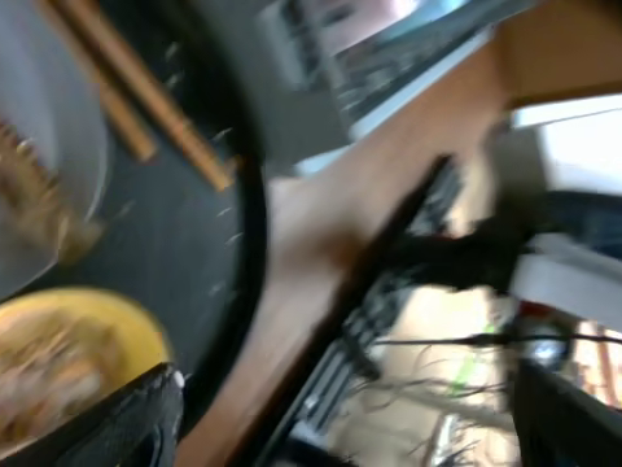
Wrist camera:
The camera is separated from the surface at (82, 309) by 10.3in.
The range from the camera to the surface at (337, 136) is 12.8in.
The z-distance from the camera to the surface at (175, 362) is 12.8in.
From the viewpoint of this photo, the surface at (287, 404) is 15.7in away.
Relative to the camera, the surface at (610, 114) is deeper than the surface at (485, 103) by 49.3in.
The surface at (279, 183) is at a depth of 15.7in.
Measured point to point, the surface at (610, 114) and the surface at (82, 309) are 97.9in apart.
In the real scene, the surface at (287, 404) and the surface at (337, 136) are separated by 9.8in, point to point.
